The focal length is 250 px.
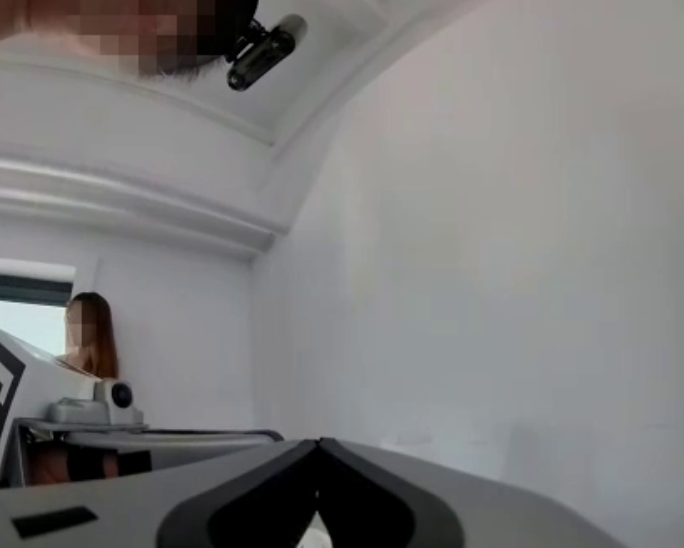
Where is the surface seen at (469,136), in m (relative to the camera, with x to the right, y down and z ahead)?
(0.406, -0.450, 0.745)

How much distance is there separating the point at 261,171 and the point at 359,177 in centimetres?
123.6

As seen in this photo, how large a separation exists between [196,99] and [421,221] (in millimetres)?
2081

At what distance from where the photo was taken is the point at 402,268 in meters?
0.835

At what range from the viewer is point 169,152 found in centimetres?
147.8

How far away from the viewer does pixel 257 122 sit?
208.9 centimetres

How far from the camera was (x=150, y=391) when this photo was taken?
0.977m

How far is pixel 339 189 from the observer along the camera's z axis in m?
1.157

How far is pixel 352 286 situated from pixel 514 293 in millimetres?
563

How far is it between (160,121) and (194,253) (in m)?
1.091

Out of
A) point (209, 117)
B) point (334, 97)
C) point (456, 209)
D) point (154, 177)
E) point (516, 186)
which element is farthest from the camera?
point (209, 117)

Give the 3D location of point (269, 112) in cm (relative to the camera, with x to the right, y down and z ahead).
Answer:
(-60.3, -142.2, 202.8)

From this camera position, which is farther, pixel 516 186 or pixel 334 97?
pixel 334 97

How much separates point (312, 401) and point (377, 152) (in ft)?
3.586

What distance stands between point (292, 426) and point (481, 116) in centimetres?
146.5

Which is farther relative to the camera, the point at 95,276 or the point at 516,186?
the point at 95,276

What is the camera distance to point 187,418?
1.048 metres

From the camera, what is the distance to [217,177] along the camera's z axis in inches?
65.96

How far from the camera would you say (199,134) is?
1697 mm

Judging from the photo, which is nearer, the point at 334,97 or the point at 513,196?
the point at 513,196

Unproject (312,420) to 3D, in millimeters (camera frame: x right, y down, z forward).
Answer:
(-124, 634, 978)

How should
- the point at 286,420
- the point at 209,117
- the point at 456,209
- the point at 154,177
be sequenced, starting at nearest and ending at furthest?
the point at 456,209 → the point at 154,177 → the point at 286,420 → the point at 209,117

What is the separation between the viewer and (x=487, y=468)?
19.07 inches
